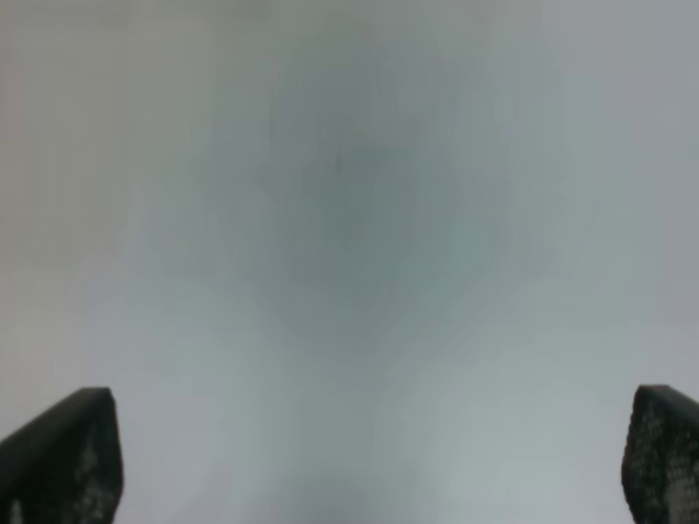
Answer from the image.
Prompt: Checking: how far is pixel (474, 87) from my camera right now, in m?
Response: About 0.381 metres.

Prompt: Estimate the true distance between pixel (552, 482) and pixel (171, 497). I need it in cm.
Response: Looks like 22.1 centimetres.

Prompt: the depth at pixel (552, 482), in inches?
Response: 15.6 inches from the camera.

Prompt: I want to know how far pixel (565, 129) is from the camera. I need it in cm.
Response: Depth: 38.6 centimetres.

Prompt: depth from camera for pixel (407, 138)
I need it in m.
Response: About 0.380 metres.

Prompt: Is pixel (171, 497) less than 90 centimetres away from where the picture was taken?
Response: yes

